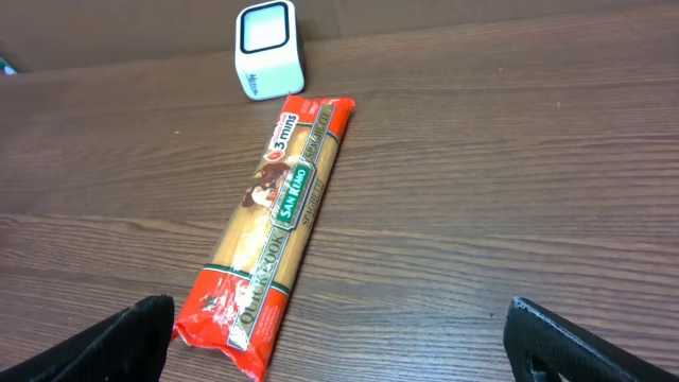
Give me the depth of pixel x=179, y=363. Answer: 11.2 inches
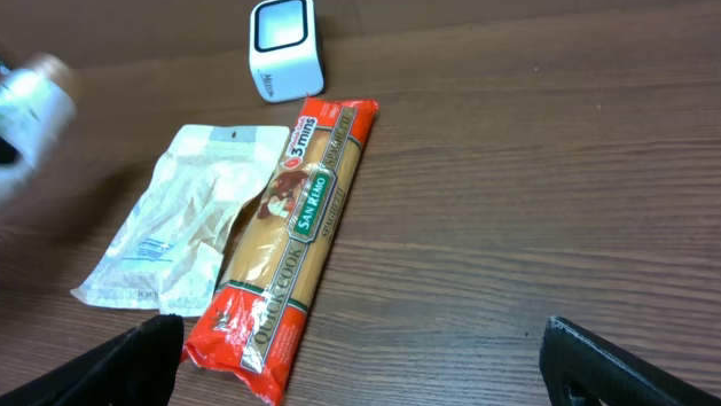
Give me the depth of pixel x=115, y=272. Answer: 13.4 inches
